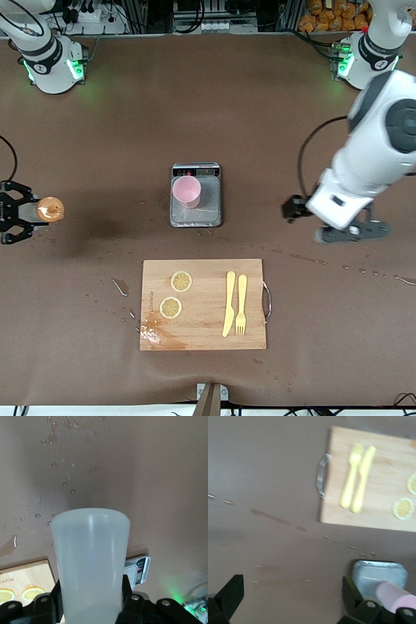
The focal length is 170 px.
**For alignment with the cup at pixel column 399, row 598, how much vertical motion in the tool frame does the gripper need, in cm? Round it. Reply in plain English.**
The cup at pixel column 399, row 598 is 13 centimeters down.

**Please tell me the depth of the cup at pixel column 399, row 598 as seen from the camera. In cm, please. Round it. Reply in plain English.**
Estimated at 38 centimeters.

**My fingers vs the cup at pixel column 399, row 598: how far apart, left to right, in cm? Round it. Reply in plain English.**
23 centimeters right.

